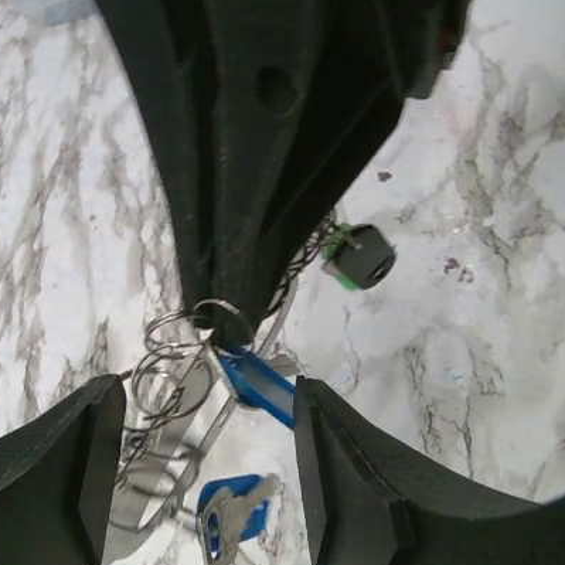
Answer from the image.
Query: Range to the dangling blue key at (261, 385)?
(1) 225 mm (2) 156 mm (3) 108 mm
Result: 2
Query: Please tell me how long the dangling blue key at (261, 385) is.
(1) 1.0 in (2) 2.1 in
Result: 1
